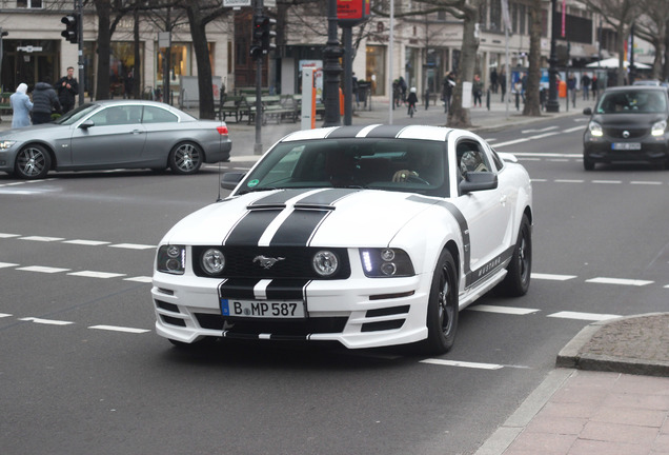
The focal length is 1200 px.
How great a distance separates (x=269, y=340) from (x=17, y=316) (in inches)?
113

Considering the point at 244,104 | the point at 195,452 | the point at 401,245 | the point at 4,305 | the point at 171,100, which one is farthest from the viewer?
the point at 171,100

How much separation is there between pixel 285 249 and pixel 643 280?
4.96 m

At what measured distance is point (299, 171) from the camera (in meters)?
8.52

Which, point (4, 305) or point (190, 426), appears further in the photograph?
point (4, 305)

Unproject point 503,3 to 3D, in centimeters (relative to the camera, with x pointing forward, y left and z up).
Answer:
(5294, -748, 990)

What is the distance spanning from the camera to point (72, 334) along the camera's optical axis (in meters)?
8.41

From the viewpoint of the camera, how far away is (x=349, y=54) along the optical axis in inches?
1241

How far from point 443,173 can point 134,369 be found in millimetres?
2645

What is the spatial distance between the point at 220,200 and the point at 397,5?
52000 mm

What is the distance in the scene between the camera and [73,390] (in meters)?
6.76

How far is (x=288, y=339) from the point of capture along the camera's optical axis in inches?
278

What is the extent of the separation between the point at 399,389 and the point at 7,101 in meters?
43.1

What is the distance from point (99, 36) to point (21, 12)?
32769mm

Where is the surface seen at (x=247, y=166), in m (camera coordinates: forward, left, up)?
(25.92, 1.88, 1.31)

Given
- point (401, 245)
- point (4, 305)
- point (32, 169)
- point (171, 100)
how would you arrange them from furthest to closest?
point (171, 100), point (32, 169), point (4, 305), point (401, 245)

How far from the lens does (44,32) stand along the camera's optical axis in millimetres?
68438

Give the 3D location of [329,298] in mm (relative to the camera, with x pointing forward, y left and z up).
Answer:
(6914, 27, -411)

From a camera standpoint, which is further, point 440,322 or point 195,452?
point 440,322

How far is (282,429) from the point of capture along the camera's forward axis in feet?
19.5

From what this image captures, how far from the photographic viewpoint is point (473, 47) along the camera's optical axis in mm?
43875

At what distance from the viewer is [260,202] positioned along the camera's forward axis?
7730 mm

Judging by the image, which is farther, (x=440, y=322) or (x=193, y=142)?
(x=193, y=142)
